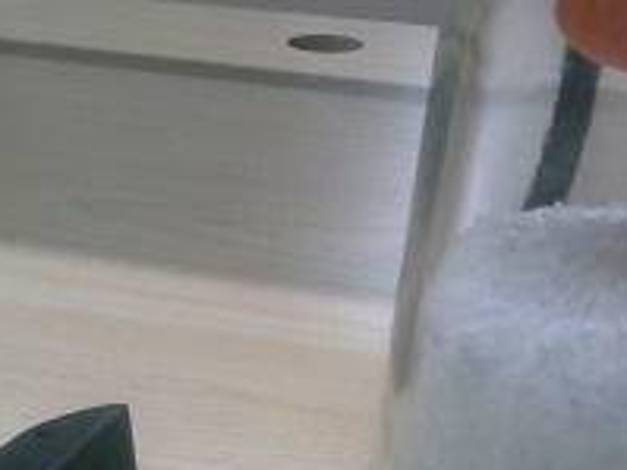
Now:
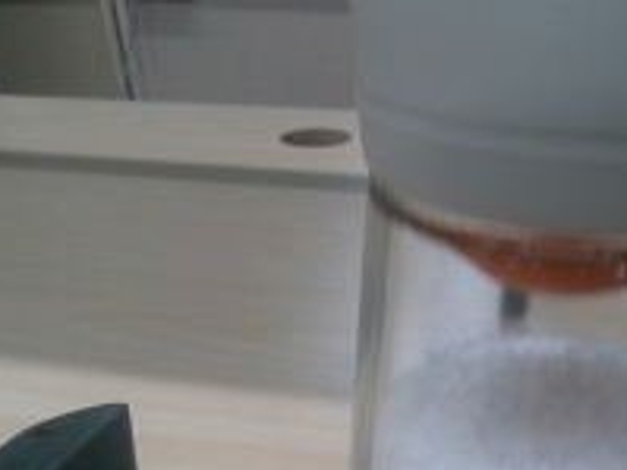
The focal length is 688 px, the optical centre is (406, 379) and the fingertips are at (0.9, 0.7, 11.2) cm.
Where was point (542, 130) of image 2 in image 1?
out of view
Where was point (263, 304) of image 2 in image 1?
[270, 199]
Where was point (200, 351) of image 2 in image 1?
[201, 242]
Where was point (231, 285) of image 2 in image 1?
[235, 180]
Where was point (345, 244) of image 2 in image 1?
[360, 146]
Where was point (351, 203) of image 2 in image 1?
[364, 107]
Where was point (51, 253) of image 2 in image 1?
[37, 139]
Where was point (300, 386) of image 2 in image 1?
[313, 282]
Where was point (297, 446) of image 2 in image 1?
[310, 341]
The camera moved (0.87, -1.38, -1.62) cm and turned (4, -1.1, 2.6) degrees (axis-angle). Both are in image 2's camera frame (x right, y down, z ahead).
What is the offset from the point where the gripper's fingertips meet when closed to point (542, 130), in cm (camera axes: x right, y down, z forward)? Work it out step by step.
In image 1: out of view, so can't triangulate
Estimated depth ≈ 7.2 cm
Right of the camera = (x − centre x) × depth ÷ focal length = (542 − 406) × 7.2 ÷ 688 = 1.4 cm
Down from the camera = (y − centre y) × depth ÷ focal length = (130 − 379) × 7.2 ÷ 688 = -2.6 cm
From the fingertips = (right, down, depth) − fingertips = (1.4, -2.6, 7.2) − (0.9, 0.7, 11.2) = (0.5, -3.3, -4.0) cm
Between the fingers? no
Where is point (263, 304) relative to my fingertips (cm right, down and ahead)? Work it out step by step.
In image 1: (270, 199)
Lens distortion: small
With the camera's turn undone = (270, 199) rotated by (-4, 1.1, -2.6) degrees = (279, 256)
Shift in y = 256 − 304 = -48 px
Pixels from centre = 256 − 379 = -123 px
Depth = (focal length × move down − pixels from centre × move ahead) ÷ shift = (688 × (-1.38) − (-123) × (-1.62)) ÷ (-48) = (-949.44 − 199.26) ÷ (-48) = -1148.7 ÷ (-48) = 23.9 cm
Right of the camera = (x − centre x) × depth ÷ focal length = (263 − 406) × 23.9 ÷ 688 = -5.0 cm
Down from the camera = (y − centre y) × depth ÷ focal length = (304 − 379) × 23.9 ÷ 688 = -2.6 cm
From the fingertips = (right, down, depth) − fingertips = (-5.0, -2.6, 23.9) − (0.9, 0.7, 11.2) = (-5.9, -3.3, 12.7) cm
Between the fingers? no
